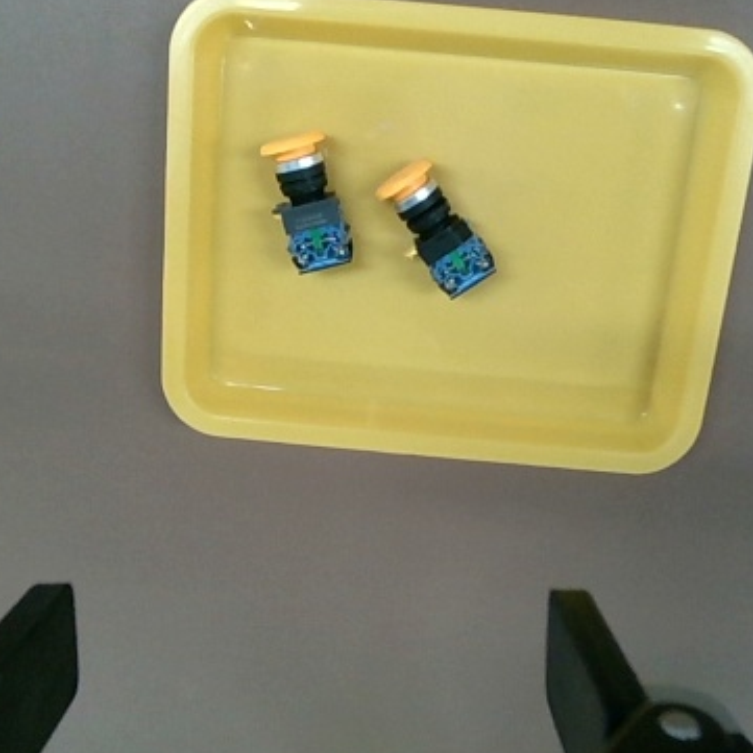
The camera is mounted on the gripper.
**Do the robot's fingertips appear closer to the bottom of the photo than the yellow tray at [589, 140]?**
Yep.

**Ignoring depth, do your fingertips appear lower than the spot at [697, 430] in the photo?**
Yep.

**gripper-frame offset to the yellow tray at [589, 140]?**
Go 5.6 in right, 5.0 in up and 13.0 in forward.

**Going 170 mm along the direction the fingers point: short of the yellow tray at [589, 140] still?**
Yep.

